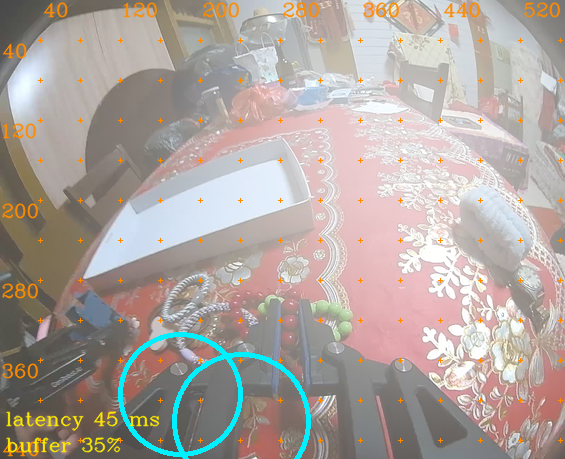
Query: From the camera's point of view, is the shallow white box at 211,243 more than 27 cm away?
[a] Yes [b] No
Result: b
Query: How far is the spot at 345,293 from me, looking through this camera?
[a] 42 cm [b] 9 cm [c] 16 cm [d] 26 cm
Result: c
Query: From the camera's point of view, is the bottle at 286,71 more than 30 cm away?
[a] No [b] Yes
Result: b
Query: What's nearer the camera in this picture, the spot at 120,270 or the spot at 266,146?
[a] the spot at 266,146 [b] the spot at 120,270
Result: b
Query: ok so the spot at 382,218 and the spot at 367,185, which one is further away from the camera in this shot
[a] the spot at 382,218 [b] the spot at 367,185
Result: b
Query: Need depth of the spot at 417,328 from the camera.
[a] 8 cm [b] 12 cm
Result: b
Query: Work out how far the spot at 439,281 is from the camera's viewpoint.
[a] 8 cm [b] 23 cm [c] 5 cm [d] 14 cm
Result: d
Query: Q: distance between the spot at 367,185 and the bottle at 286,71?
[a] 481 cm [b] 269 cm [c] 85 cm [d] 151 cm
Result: c
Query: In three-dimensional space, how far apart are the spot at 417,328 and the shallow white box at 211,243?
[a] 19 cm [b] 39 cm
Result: a
